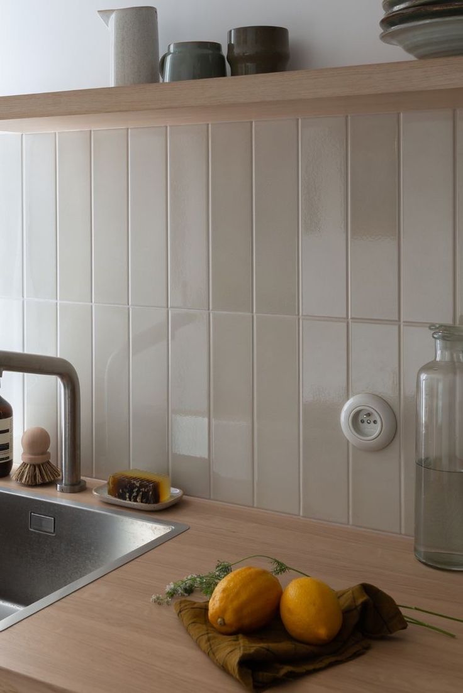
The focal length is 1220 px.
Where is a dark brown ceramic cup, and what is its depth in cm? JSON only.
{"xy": [257, 49], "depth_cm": 172.3}
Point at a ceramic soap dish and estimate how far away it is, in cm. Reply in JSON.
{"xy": [134, 505], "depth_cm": 188.2}
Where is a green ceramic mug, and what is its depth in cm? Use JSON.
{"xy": [192, 61], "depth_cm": 175.8}
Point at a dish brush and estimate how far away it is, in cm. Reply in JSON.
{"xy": [35, 459], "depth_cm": 202.0}
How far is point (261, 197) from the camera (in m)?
1.845
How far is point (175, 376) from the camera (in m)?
1.963
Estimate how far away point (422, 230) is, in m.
1.733
